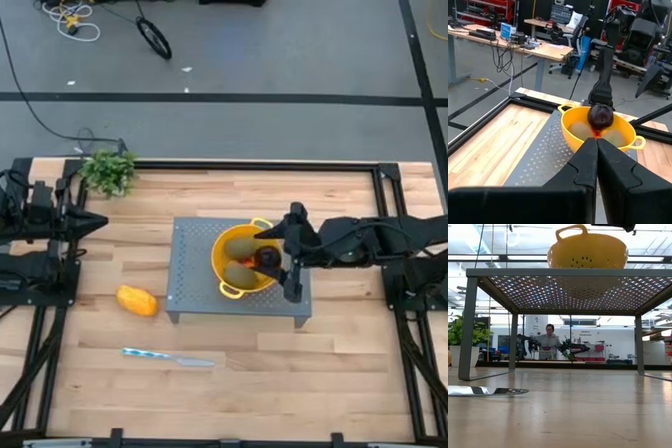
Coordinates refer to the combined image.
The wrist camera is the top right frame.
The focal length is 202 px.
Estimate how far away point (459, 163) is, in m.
0.53
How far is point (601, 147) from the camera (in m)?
0.09
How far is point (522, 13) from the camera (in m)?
4.54
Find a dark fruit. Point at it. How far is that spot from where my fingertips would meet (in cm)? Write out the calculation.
Where the fingertips would meet: pixel (597, 149), depth ≈ 11.0 cm
Dark fruit: pixel (600, 116), depth ≈ 42.0 cm
Ahead = object depth - fingertip depth = 42.0 - 11.0 = 31.0 cm
Right of the fingertips ≈ 3.5 cm
Down from the fingertips ≈ -1.3 cm
Total distance = √(ahead² + right² + down²) = √(31.0² + 3.5² + (-1.3)²) = 31.2 cm
